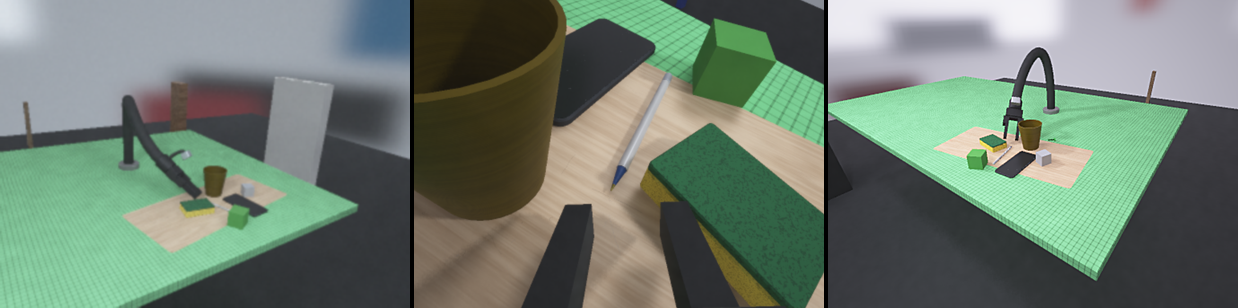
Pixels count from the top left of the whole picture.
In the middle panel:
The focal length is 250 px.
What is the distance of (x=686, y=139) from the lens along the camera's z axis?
16.5 cm

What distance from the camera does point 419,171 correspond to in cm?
8.4

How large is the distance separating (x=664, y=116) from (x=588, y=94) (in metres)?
0.067

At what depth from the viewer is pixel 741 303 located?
136 millimetres

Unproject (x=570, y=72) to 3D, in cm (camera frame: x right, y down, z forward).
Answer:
(-4.1, -7.0, 21.8)

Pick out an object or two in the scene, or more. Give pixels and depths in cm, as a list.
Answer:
- phone (596, 65): 23.0 cm
- pen (641, 130): 19.1 cm
- cube (732, 63): 21.1 cm
- cup (482, 123): 7.4 cm
- sponge (747, 218): 13.6 cm

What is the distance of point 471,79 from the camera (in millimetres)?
142

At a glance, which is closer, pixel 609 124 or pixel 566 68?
pixel 609 124

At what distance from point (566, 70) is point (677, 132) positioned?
0.358 ft

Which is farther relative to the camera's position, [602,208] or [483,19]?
[602,208]

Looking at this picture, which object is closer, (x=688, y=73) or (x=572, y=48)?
(x=572, y=48)

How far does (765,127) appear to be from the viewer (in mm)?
230

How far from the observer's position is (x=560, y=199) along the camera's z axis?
15.5 centimetres

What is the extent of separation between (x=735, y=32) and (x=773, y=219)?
6.57 inches

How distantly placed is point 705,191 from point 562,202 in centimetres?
8.5

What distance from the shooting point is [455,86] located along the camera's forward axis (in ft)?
0.463

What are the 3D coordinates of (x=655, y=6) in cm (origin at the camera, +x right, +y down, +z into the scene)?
(5.1, -20.2, 34.9)

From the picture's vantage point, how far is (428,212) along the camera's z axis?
0.454 feet
